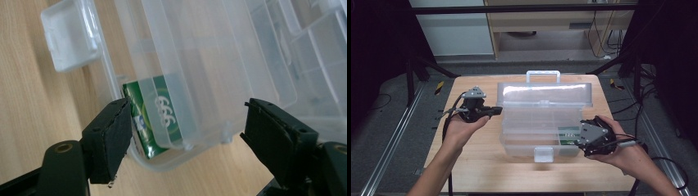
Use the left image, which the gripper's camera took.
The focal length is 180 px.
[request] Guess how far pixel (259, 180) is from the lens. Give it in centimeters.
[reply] 38.6 centimeters
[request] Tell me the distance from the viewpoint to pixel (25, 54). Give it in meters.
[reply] 0.212 meters
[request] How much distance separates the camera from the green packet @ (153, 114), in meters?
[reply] 0.197 meters
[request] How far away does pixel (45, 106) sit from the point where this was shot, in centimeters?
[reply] 21.1 centimeters
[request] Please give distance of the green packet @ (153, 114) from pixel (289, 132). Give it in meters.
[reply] 0.144 meters
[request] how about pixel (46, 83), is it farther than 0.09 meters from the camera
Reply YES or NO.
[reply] YES
